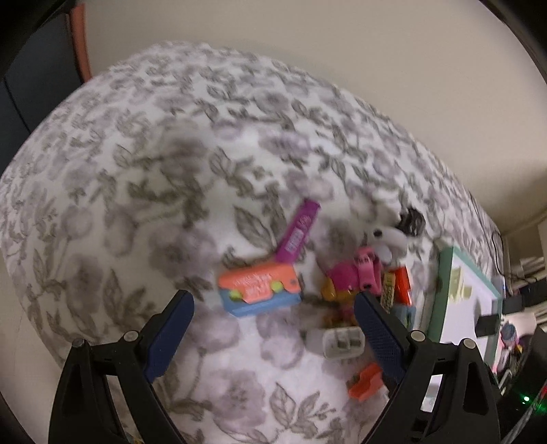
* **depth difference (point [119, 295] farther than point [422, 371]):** 4.7 inches
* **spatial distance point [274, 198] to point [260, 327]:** 5.5 inches
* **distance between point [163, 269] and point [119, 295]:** 2.3 inches
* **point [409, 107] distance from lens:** 13.7 inches
